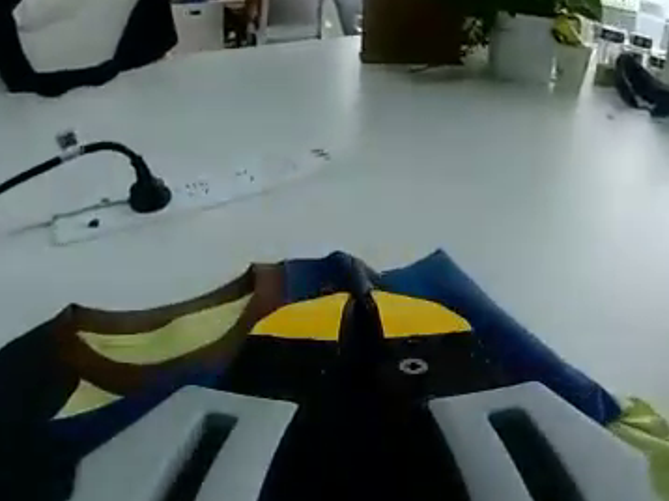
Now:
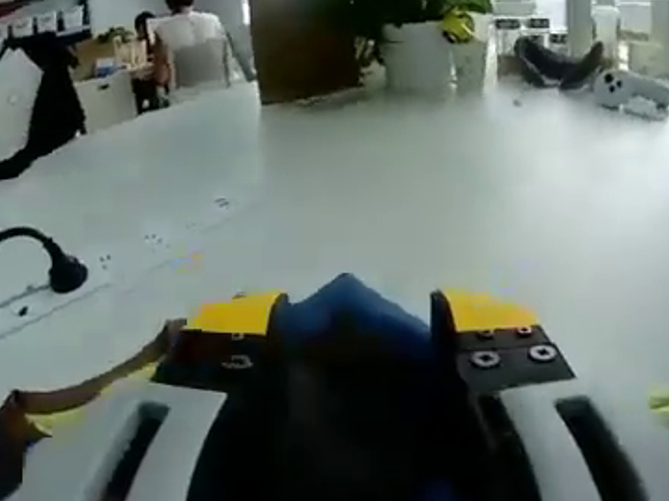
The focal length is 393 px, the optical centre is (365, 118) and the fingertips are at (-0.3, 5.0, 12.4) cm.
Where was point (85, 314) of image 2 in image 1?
[162, 238]
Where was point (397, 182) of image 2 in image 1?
[492, 170]
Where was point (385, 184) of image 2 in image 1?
[482, 169]
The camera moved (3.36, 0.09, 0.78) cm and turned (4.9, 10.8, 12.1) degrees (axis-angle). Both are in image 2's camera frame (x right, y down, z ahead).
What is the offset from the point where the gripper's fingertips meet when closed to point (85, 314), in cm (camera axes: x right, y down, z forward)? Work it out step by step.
Match in image 1: (162, 238)
Lens distortion: too large to triangulate
Estimated depth ≈ 19.9 cm
Right of the camera ≈ -19.8 cm
Down from the camera ≈ 13.9 cm
Offset = (right, down, depth) - fingertips = (-19.8, 13.9, 19.9) - (-0.3, 5.0, 12.4) = (-19.5, 8.9, 7.5) cm
Between the fingers? no
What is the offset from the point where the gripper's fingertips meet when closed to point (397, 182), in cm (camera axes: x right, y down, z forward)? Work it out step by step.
Match in image 1: (492, 170)
Lens distortion: too large to triangulate
Estimated depth ≈ 37.3 cm
Right of the camera = (x - centre x) · depth / focal length = (397 - 365) · 37.3 / 393 = 3.0 cm
Down from the camera = (y - centre y) · depth / focal length = (182 - 118) · 37.3 / 393 = 6.1 cm
Offset = (right, down, depth) - fingertips = (3.0, 6.1, 37.3) - (-0.3, 5.0, 12.4) = (3.3, 1.1, 24.9) cm
Between the fingers? no
